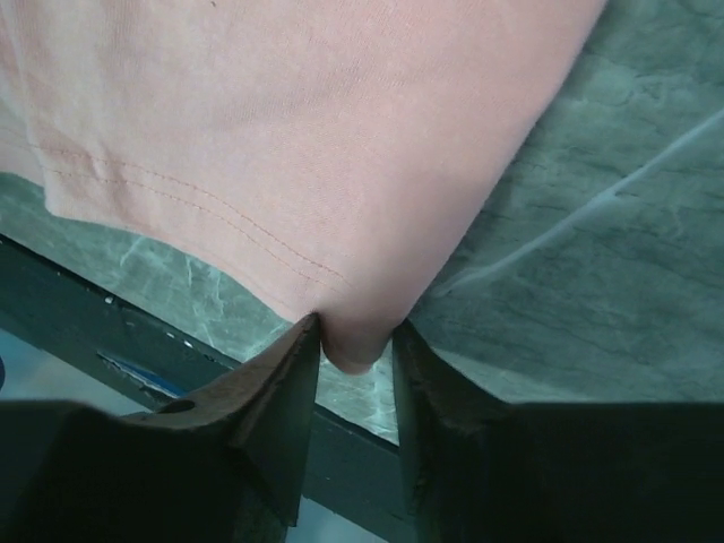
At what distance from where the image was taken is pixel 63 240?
215 millimetres

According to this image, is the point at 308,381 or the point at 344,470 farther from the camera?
the point at 344,470

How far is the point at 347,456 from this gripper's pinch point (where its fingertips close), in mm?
117

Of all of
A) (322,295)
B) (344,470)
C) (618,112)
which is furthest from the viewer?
(344,470)

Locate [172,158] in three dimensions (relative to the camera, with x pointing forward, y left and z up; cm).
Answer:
(13.2, 5.9, 3.3)

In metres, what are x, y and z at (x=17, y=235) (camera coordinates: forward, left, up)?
(0.235, 0.189, 0.018)

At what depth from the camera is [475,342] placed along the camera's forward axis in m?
0.140

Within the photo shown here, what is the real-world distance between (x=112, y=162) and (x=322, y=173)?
0.247 ft

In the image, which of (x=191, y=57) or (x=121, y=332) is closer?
(x=191, y=57)

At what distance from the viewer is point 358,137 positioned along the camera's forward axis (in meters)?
0.103

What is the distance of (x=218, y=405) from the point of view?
2.93 inches

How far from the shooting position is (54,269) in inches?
9.47

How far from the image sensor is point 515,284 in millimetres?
119

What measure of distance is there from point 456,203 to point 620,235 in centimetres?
3.7

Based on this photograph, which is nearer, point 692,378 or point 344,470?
point 692,378

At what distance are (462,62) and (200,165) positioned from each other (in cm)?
8.2

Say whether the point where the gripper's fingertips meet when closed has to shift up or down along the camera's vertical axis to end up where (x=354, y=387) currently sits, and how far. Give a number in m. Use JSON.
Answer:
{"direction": "down", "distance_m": 0.032}

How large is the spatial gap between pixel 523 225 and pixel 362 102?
48 mm

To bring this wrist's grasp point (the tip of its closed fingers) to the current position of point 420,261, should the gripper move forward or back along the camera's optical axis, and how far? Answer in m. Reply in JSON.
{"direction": "back", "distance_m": 0.032}

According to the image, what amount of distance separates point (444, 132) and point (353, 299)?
2.23 inches

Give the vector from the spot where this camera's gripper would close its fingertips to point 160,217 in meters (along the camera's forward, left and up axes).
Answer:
(0.001, 0.066, 0.036)

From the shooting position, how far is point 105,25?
4.34 inches

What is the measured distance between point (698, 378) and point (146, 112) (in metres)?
0.165

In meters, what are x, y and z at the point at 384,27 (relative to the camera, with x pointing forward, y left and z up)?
(0.085, -0.002, 0.047)

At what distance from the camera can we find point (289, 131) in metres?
0.110

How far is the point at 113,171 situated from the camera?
14.2 cm

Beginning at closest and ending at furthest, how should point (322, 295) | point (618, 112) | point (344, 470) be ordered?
point (618, 112) → point (322, 295) → point (344, 470)
